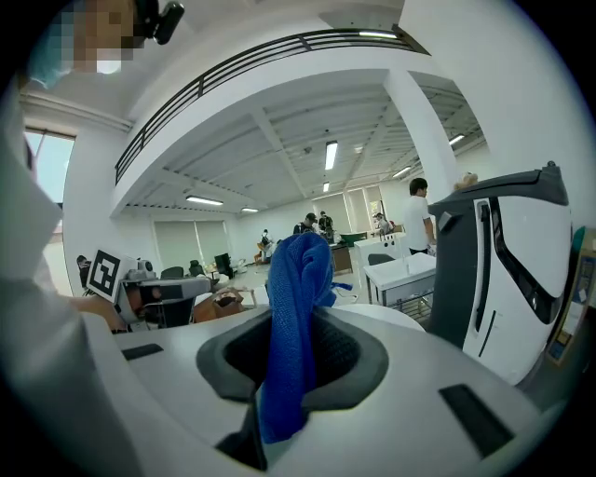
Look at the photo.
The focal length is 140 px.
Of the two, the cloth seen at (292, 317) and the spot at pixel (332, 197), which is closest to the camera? The cloth seen at (292, 317)
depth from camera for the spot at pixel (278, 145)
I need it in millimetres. About 2133 millimetres
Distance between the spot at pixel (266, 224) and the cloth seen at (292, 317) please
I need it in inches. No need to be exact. About 213 inches
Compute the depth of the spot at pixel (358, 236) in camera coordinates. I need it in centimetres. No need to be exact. About 527 centimetres
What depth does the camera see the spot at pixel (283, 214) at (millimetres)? About 5238 millimetres
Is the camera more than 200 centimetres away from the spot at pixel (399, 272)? No
